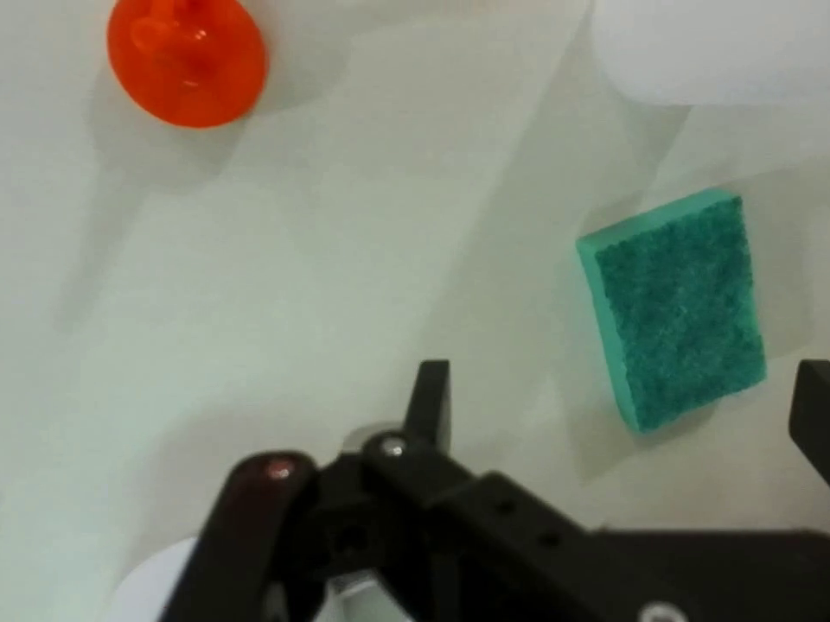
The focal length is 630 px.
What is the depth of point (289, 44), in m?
0.19
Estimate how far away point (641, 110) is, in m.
0.23
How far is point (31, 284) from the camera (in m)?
0.20
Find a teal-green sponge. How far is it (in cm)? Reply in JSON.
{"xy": [666, 260], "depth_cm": 23.3}
